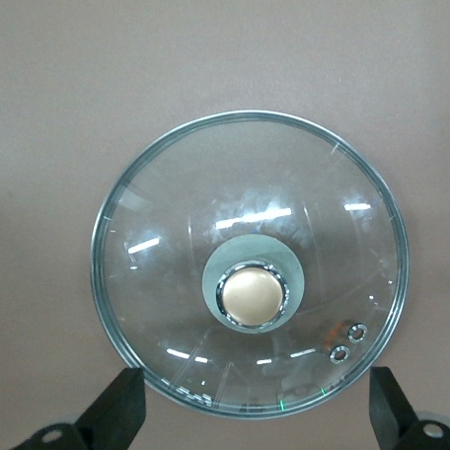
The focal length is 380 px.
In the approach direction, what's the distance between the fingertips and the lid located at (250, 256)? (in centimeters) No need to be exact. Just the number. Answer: 9
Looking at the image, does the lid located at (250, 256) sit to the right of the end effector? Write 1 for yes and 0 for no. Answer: 0
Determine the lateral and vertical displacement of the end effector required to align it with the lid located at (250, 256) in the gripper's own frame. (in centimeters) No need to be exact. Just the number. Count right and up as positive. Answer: (-1, 4)
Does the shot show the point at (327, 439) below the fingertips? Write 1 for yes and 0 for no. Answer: 1
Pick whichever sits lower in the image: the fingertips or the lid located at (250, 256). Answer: the fingertips
